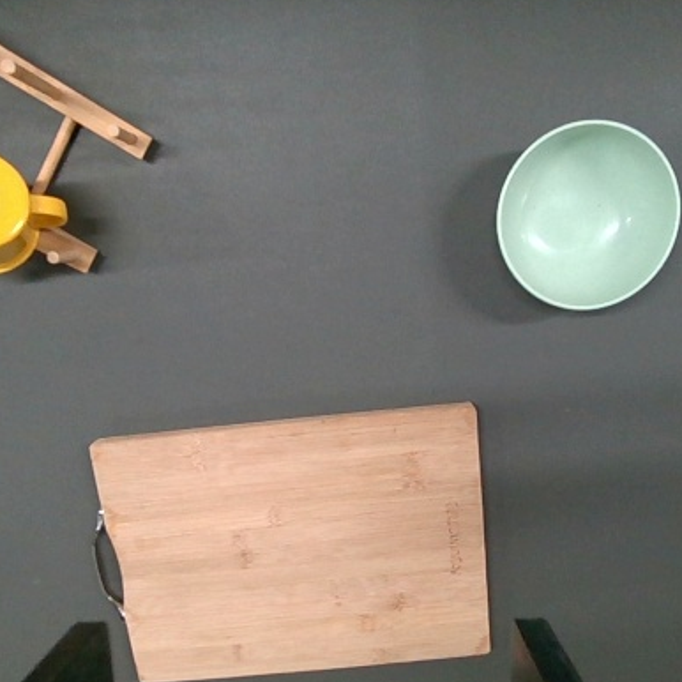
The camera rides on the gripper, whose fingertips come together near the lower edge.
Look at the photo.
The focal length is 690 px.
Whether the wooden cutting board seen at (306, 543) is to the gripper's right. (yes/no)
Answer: no
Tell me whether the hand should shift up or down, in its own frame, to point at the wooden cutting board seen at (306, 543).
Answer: down
